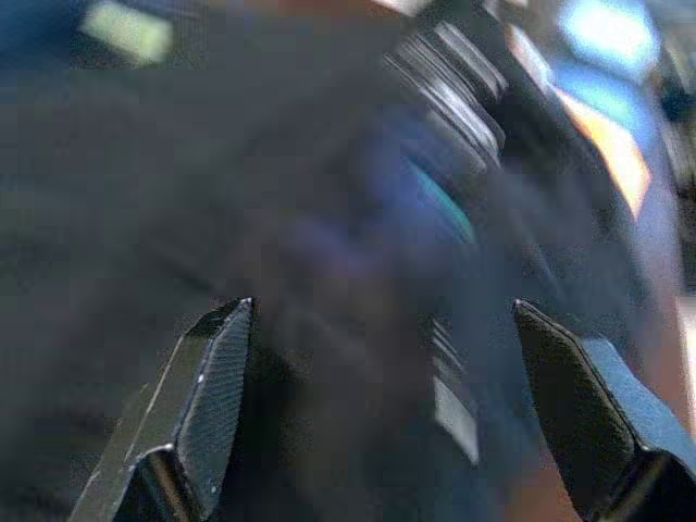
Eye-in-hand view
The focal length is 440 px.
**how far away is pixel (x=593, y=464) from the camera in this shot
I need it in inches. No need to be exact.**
Approximately 3 in.

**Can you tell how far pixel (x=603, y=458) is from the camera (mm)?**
Close to 73 mm.

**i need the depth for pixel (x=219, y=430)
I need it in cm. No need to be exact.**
About 8 cm from the camera.

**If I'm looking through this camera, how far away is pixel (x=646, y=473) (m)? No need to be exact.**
Around 0.07 m.

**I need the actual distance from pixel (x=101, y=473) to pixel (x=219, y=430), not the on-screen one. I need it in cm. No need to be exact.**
Estimated: 2 cm.

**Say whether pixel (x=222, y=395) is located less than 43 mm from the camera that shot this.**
No.

